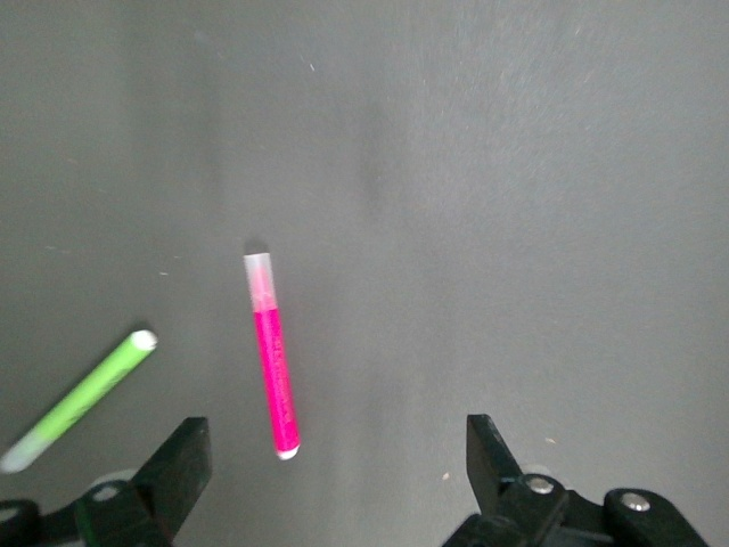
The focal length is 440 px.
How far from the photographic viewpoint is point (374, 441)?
0.290 m

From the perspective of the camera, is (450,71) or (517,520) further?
(450,71)

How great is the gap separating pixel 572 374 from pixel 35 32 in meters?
0.394

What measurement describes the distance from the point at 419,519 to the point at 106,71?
1.148ft

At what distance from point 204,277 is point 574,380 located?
0.803 feet

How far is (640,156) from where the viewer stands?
0.858 feet

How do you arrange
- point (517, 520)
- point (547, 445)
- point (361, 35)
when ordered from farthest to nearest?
1. point (547, 445)
2. point (361, 35)
3. point (517, 520)

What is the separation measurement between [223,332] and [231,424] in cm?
6.3

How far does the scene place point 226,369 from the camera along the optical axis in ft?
0.946

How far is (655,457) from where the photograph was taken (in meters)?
0.283

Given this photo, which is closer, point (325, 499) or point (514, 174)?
point (514, 174)

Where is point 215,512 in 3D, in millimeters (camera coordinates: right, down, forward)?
(-105, 161, 301)

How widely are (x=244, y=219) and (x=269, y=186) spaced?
0.026 metres

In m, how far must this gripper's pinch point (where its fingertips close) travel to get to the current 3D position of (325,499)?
0.159

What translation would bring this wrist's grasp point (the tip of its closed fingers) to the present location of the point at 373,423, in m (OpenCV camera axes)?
(0.014, 0.032, 0.124)

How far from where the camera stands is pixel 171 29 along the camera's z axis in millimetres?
264

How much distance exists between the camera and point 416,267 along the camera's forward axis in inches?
10.83

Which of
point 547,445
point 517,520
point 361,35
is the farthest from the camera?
point 547,445

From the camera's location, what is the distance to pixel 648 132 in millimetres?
260

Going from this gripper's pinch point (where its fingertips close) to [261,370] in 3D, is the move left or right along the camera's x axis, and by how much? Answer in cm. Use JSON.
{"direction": "left", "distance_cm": 5.9}

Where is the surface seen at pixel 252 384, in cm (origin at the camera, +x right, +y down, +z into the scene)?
(-7.6, 7.0, 28.9)

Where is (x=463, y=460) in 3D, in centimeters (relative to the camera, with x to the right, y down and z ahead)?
(6.2, 12.0, 28.9)

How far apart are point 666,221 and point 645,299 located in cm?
4.9

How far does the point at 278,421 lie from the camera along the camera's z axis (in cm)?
28.2

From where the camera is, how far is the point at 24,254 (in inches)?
11.21

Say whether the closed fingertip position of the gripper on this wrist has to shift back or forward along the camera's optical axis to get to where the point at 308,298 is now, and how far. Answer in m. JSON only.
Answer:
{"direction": "forward", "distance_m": 0.116}

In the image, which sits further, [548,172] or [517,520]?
[548,172]
